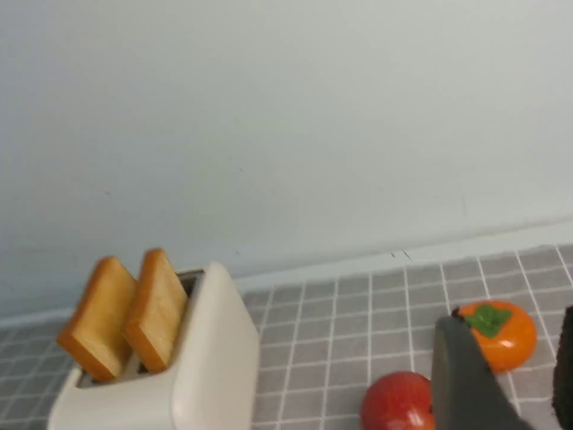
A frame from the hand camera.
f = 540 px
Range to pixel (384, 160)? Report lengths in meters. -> about 0.700 m
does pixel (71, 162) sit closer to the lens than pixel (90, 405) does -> no
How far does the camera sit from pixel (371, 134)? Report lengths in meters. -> about 0.682 m
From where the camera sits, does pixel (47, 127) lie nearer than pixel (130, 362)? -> no
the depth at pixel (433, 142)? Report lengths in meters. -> about 0.677 m
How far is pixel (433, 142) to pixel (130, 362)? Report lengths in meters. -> about 0.437 m
